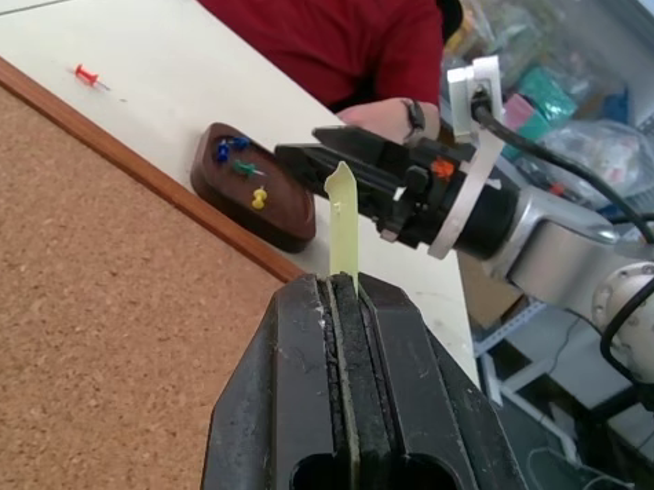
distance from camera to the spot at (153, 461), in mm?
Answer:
The depth is 174mm.
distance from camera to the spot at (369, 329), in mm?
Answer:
The depth is 74mm.
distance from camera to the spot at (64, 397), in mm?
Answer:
The depth is 168mm.
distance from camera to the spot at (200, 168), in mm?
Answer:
The depth is 330mm.
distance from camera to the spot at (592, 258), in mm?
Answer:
The depth is 318mm.
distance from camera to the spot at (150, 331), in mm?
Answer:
The depth is 211mm.
